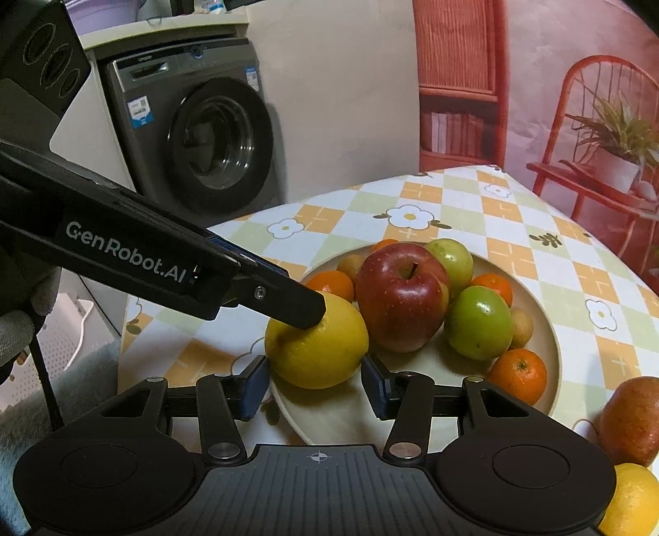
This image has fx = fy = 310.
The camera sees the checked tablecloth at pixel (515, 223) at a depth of 12.3 in.
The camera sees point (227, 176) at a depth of 41.4 in.
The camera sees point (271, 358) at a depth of 6.2 in.
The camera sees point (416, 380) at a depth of 3.7 in.
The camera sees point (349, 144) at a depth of 43.5 in.
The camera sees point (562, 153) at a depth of 19.6 in.
